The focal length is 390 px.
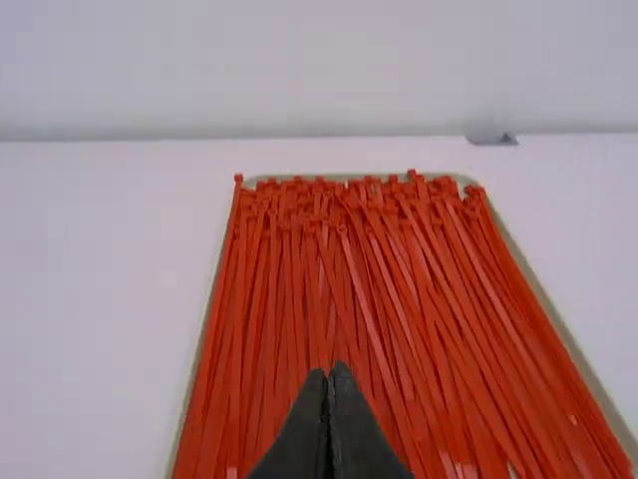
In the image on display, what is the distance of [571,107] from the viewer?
0.541m

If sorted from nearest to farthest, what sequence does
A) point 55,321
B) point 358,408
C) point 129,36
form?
point 358,408 < point 55,321 < point 129,36

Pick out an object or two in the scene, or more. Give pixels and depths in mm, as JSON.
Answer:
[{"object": "tray", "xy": [542, 284], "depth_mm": 322}]

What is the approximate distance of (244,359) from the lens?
0.850 feet

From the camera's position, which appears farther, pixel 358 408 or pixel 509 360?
pixel 509 360

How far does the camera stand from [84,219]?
0.382 meters

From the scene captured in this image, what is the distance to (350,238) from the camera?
351mm

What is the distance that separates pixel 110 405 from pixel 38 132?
0.459 meters

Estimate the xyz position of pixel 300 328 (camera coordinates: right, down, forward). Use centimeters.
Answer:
(-1.9, 6.1, 27.8)

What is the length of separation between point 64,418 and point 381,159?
0.398 meters

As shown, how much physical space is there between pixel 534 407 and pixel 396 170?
0.976ft

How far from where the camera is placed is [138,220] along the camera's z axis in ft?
1.252

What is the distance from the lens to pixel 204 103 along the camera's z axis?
1.686ft

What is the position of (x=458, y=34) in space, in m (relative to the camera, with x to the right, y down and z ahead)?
(0.161, -0.258, 0.476)

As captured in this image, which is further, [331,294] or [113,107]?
[113,107]

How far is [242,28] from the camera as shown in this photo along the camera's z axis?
0.461m

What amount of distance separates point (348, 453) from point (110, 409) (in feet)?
0.781

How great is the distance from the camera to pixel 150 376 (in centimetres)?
25.5
